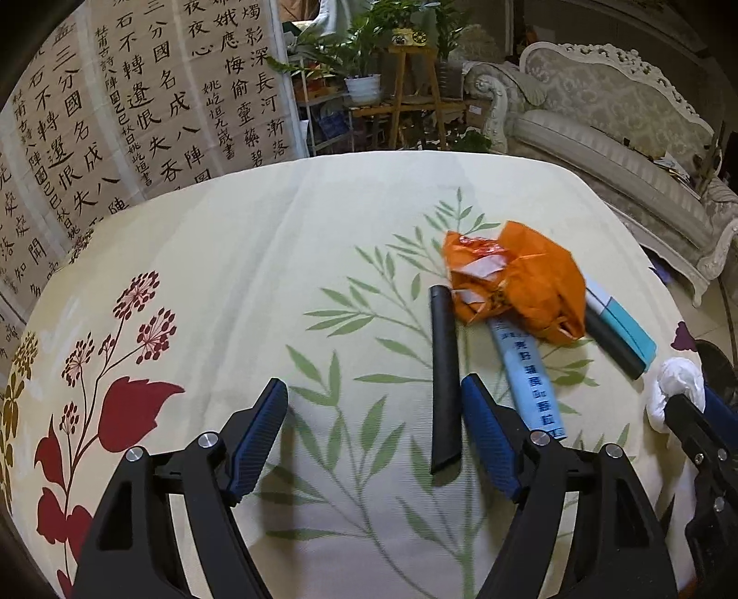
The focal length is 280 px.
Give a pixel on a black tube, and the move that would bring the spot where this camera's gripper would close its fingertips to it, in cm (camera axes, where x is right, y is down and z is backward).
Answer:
(445, 378), offset (3.2, -0.5, 1.3)

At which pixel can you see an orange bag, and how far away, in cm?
(516, 285), 11.0 cm

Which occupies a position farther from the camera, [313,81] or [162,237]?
[313,81]

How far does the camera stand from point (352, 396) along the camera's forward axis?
0.401 feet

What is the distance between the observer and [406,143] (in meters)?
1.18

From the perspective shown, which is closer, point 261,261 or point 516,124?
point 261,261

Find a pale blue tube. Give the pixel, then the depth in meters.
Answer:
(530, 382), 0.108 meters

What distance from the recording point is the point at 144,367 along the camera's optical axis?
0.14 m

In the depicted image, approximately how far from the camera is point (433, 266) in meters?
0.17

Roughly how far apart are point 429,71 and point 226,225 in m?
1.21

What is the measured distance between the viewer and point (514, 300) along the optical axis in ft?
0.37

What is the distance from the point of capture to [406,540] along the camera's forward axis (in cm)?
8.2

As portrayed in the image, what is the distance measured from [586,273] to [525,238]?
0.321ft

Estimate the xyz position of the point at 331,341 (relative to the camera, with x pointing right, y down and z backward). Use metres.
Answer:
(-0.021, 0.016, -0.141)

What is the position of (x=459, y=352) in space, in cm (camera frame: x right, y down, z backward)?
(4.2, 2.1, -13.2)

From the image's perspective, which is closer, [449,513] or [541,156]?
[449,513]

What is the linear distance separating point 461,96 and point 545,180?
119.8cm

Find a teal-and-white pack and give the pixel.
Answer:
(622, 322)

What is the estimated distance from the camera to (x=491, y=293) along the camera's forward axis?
0.12m

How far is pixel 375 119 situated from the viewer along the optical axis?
115.1 cm

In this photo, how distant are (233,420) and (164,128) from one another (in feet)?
3.13
